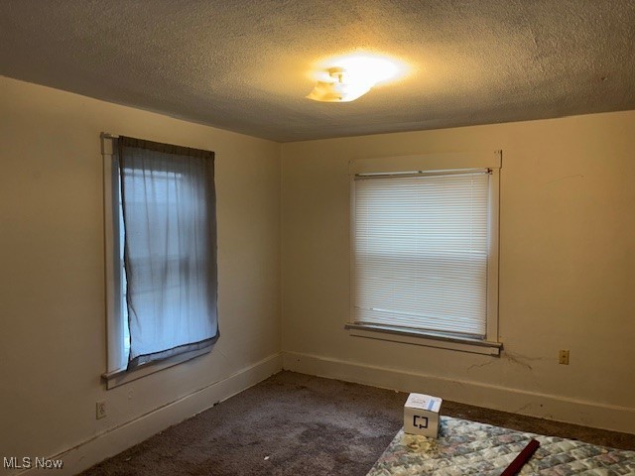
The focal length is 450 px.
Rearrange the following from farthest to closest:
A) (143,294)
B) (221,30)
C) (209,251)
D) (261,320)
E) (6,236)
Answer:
(261,320)
(209,251)
(143,294)
(6,236)
(221,30)

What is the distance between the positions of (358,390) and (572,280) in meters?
1.88

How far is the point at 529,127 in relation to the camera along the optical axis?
10.7 feet

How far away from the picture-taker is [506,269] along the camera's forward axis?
3.37 m

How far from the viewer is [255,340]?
13.1 feet

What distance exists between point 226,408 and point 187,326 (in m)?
0.76

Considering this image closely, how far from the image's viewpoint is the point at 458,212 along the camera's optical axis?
3.49 metres

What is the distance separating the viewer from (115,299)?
276 centimetres

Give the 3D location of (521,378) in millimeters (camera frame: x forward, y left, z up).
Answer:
(3355, -1530, -1054)

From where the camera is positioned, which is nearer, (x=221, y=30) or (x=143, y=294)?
(x=221, y=30)

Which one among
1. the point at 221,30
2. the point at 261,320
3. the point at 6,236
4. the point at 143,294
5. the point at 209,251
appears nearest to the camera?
the point at 221,30

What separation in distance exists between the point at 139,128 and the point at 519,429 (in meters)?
3.26

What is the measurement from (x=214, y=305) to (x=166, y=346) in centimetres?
51

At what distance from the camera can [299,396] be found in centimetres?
369

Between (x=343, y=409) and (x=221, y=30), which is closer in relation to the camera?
(x=221, y=30)

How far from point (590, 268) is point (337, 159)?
213 cm

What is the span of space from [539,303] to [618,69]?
174 centimetres

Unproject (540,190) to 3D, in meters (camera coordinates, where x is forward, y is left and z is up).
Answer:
(3.24, -1.61, 0.34)

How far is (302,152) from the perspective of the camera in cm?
416

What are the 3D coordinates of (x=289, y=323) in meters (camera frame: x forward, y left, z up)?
(4.32, 0.27, -0.83)

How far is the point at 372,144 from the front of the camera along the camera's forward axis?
12.6 feet

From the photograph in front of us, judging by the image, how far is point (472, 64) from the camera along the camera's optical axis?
206cm

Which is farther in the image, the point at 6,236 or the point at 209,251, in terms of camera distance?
the point at 209,251
